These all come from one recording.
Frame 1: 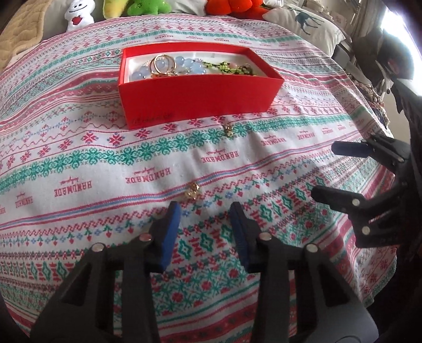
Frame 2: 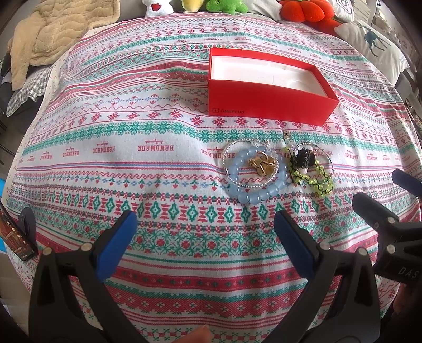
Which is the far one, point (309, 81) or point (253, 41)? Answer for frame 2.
point (253, 41)
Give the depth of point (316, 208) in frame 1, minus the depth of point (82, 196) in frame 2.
-2.1 cm
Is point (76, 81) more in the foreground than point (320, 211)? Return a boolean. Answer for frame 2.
false
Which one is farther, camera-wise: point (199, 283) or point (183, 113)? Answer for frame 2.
point (183, 113)
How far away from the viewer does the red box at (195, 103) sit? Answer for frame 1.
approximately 15.6 cm
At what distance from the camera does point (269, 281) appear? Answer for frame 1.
approximately 4.8 cm
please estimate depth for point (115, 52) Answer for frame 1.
approximately 19.8 cm
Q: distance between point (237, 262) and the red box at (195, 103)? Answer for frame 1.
approximately 14.9 cm
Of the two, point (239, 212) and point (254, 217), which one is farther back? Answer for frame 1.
point (254, 217)
